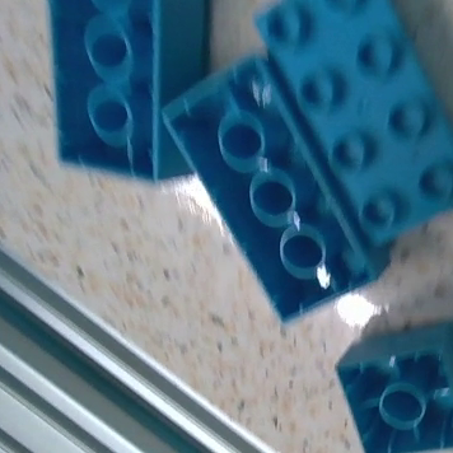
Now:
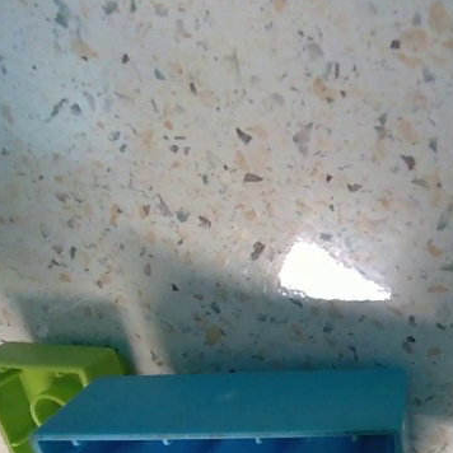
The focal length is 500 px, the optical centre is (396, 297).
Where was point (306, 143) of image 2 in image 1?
out of view
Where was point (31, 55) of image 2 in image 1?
out of view
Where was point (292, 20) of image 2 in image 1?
out of view
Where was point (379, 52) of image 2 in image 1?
out of view
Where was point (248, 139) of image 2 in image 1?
out of view
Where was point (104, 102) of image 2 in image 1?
out of view
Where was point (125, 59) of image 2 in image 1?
out of view
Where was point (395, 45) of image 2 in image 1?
out of view
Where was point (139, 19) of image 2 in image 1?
out of view
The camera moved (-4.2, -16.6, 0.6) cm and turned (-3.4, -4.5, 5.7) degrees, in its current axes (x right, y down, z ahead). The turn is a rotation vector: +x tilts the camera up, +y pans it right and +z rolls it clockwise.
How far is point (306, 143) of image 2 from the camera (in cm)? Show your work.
Same point in image 1: out of view, so can't triangulate
Estimated depth ≈ 8.8 cm
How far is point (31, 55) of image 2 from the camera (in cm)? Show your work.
Same point in image 1: out of view, so can't triangulate
Estimated depth ≈ 9.4 cm
